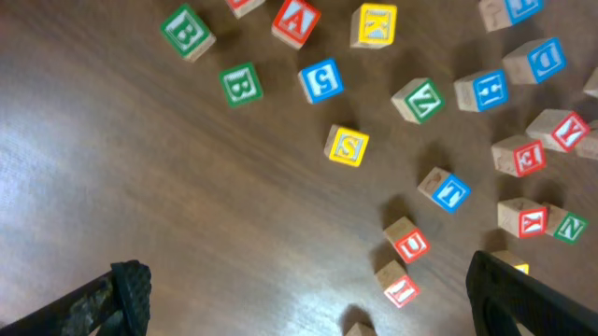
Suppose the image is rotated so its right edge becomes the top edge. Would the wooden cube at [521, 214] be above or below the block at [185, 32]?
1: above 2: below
1
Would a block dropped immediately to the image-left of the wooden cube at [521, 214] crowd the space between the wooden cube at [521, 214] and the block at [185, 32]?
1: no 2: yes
2
